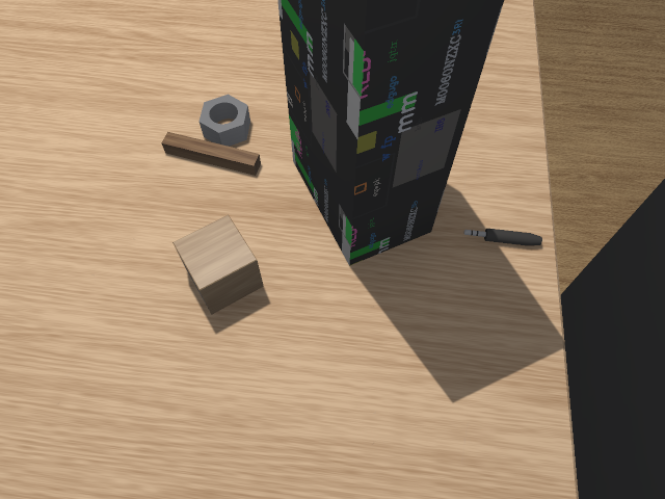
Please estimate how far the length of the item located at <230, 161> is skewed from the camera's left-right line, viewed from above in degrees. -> 17
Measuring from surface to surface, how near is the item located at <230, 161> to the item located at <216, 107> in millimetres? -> 5
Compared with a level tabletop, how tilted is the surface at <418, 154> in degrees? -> 90
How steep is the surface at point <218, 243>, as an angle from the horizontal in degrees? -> 0
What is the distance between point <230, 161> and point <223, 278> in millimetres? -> 106
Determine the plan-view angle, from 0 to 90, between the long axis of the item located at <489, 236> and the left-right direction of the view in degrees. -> 8
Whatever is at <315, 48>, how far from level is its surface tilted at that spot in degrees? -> 90
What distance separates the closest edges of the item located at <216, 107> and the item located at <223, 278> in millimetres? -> 81
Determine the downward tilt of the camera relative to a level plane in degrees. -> 61
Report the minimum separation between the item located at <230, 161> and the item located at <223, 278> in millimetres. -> 56
